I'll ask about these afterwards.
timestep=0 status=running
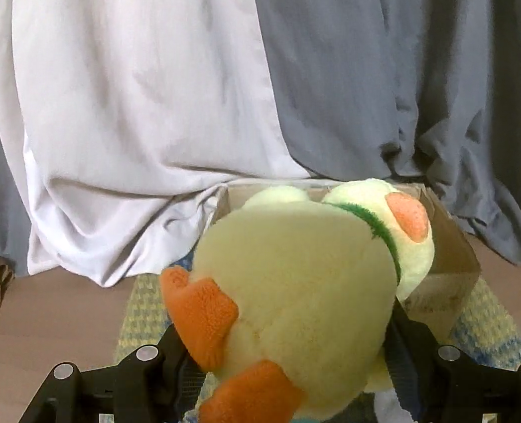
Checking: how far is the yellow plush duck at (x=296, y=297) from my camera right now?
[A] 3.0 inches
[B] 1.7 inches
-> [A]
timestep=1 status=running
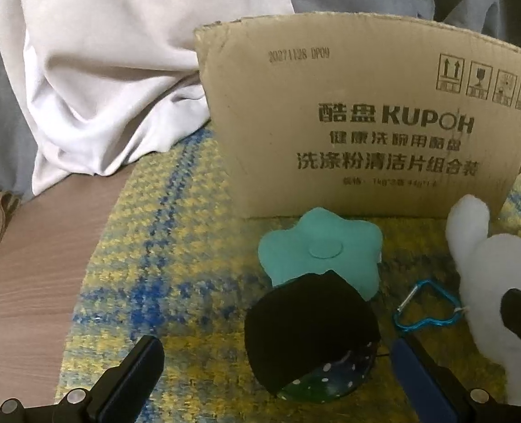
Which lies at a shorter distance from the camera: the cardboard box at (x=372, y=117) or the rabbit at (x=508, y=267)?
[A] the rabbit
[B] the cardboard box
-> [A]
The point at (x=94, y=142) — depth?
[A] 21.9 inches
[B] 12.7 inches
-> [B]
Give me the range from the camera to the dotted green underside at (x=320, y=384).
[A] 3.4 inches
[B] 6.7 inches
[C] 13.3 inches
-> [A]
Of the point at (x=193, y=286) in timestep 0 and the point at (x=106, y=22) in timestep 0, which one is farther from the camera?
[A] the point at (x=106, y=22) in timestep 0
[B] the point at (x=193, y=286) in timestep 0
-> [A]
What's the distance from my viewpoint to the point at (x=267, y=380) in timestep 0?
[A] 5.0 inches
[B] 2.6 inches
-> [B]
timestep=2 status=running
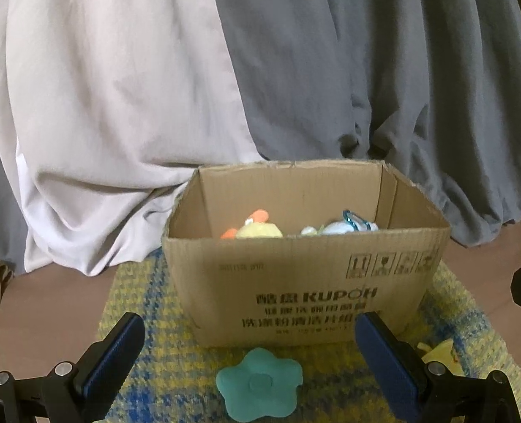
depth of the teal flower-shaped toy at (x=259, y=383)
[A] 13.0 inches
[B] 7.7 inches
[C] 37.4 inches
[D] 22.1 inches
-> [B]
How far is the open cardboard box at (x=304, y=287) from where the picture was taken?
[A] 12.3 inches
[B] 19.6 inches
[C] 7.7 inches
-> [C]
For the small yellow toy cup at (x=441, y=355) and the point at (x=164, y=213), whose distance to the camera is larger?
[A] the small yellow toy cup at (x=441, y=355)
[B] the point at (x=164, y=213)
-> [B]
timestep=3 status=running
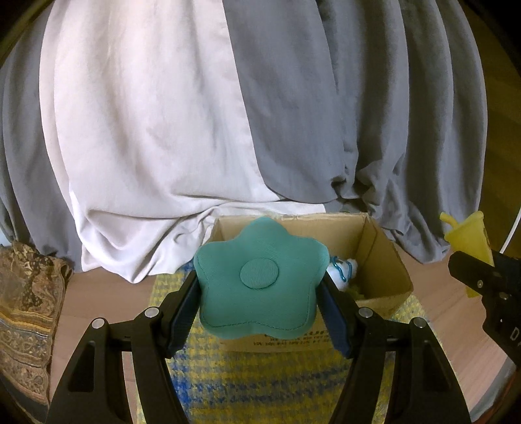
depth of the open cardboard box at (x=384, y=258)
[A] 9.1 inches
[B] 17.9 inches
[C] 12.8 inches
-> [A]
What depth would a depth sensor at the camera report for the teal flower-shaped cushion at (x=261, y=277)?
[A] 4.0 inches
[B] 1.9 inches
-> [A]
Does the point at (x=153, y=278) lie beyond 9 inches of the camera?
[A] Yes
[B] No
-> [A]
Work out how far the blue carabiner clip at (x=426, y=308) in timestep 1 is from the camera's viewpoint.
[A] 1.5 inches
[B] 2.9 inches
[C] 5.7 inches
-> [C]
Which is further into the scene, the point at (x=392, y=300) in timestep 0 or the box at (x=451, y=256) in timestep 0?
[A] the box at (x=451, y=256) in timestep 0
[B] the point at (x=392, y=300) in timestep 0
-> [A]
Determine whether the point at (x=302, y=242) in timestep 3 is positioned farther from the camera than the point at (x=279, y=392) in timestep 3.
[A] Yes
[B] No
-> [B]
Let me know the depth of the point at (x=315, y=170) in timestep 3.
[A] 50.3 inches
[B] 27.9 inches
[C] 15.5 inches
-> [C]
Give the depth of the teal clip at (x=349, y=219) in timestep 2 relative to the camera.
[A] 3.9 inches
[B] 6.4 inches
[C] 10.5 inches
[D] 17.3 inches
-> [C]
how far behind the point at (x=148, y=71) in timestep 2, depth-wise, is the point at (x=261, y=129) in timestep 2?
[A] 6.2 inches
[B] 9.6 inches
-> [A]
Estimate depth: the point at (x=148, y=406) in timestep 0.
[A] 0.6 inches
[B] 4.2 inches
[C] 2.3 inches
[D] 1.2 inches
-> [C]
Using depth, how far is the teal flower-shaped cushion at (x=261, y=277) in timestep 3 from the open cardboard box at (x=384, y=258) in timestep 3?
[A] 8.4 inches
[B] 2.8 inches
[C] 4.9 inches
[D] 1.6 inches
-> [A]
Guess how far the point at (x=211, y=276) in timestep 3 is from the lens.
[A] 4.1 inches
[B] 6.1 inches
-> [A]
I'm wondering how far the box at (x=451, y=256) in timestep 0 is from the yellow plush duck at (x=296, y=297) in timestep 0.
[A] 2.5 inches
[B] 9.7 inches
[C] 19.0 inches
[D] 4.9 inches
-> [B]
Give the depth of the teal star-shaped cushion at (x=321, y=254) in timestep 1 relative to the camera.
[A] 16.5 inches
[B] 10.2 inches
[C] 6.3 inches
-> [C]
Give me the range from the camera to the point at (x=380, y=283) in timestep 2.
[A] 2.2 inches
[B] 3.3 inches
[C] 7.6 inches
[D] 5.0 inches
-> [C]
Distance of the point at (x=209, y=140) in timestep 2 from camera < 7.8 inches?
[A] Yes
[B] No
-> [B]
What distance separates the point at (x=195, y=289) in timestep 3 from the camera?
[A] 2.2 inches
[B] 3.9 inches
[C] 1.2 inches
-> [B]
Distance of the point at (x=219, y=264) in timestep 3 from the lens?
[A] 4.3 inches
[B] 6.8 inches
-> [A]
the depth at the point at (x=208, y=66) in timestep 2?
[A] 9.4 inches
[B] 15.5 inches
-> [B]
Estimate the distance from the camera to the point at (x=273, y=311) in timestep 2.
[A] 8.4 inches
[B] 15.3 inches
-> [A]
